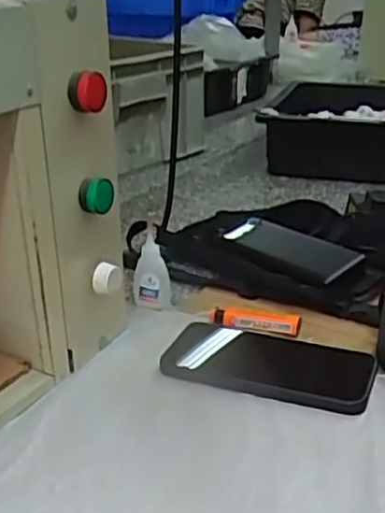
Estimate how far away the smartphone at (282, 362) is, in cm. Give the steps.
Edge pixels: (168, 346), (372, 387)
Real size parallel to the image plane ≈ 16.7 cm
Size in the image = √((372 - 168)² + (387 - 346)²) = 208 px
Focal length ≈ 680 px
Distance = focal length × real size / size in the image = 680 × 16.7 / 208 = 54.6 cm
